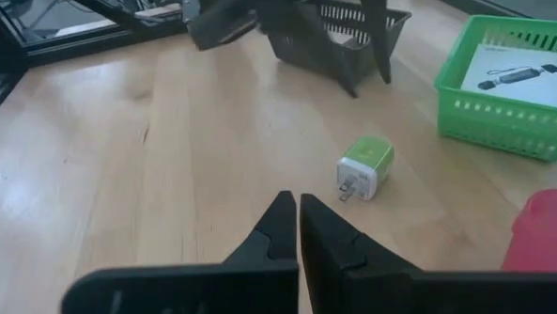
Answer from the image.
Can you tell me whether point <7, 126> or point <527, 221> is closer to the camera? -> point <527, 221>
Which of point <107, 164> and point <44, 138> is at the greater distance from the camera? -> point <44, 138>
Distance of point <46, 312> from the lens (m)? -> 0.21
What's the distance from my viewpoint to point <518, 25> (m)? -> 0.31
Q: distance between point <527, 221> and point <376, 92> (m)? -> 0.22
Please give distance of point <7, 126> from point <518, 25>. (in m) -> 0.61
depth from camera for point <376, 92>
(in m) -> 0.35
